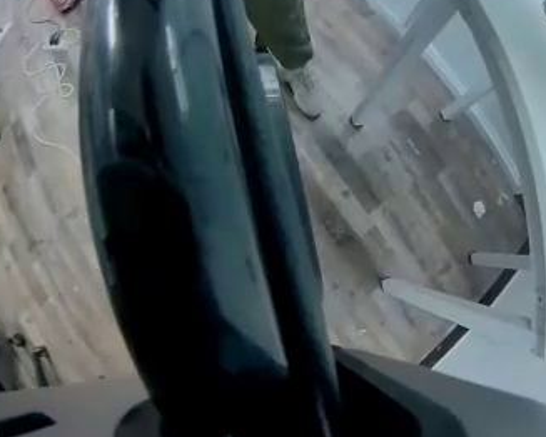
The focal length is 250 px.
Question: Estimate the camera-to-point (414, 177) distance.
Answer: 103.1 centimeters

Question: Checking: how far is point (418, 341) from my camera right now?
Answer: 96.8 centimeters

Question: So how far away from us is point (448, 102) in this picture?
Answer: 106.5 centimeters

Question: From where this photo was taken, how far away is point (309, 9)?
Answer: 110.3 centimeters

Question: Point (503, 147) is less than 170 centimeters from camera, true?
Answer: Yep

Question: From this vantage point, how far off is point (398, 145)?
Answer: 104.2 centimeters

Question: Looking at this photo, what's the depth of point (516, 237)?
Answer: 101.2 centimeters

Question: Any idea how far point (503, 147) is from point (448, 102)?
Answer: 39.8 centimeters

